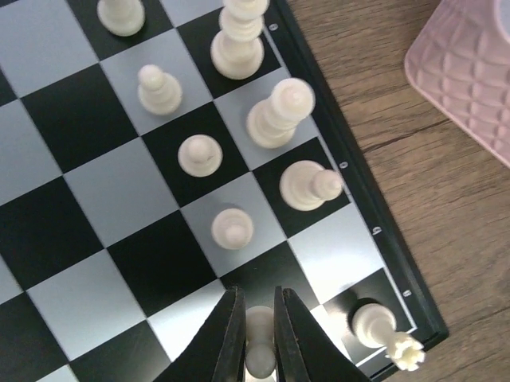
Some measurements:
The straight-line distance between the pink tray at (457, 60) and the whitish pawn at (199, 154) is 0.11 m.
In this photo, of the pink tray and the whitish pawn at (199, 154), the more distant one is the pink tray.
